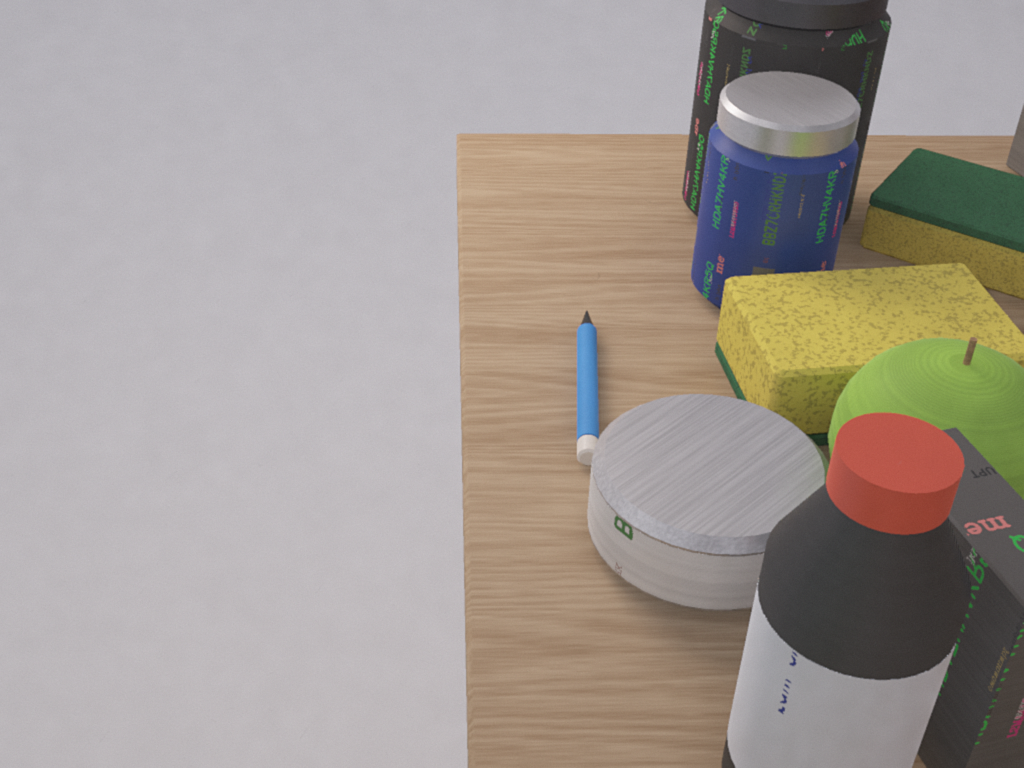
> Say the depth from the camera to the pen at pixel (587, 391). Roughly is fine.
about 20 in
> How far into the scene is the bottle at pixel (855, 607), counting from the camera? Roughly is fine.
about 12 in
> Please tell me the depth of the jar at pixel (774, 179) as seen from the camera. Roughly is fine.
about 21 in
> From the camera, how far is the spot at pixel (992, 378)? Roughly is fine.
about 16 in
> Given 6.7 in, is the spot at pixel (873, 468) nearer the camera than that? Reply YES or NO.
NO
